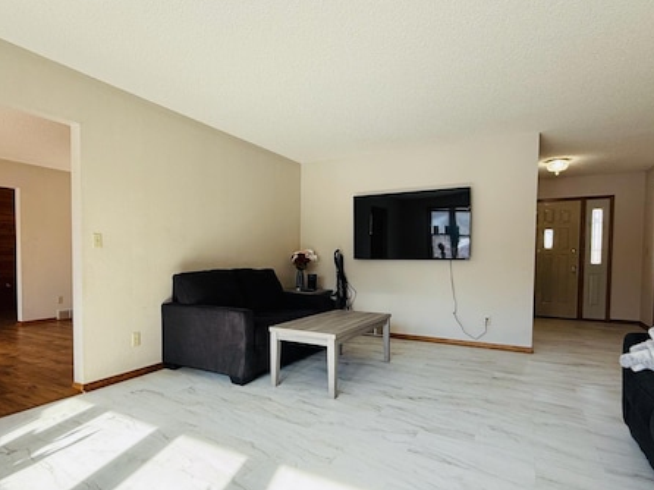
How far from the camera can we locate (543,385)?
3.02 meters

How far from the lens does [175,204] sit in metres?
3.63

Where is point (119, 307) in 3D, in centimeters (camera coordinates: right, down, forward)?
(-171, 52, 308)

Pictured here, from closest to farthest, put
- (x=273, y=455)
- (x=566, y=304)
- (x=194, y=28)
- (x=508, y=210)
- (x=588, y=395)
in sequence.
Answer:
(x=273, y=455)
(x=194, y=28)
(x=588, y=395)
(x=508, y=210)
(x=566, y=304)

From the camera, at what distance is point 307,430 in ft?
7.16

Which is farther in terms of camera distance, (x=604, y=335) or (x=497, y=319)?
(x=604, y=335)

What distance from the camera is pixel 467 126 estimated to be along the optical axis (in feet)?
12.8

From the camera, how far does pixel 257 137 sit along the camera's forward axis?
4283mm

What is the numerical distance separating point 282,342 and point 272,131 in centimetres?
219

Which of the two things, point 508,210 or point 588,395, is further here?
point 508,210

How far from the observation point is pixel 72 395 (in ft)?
8.91

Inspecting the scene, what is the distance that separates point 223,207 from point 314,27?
2.41 m

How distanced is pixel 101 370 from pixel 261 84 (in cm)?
254

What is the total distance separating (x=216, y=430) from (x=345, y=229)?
3403 millimetres

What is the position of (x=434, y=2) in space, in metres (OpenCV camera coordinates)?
(0.54, -1.21, 2.02)

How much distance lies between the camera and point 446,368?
135 inches

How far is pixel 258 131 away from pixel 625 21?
3011mm

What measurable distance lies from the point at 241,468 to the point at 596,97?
370 centimetres

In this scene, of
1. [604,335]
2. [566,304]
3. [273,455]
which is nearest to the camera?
[273,455]

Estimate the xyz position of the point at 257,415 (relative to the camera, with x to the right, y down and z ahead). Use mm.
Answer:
(-451, 1111, 2381)

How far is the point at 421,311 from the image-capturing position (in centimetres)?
466

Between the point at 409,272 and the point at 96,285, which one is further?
the point at 409,272

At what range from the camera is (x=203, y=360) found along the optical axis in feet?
10.3
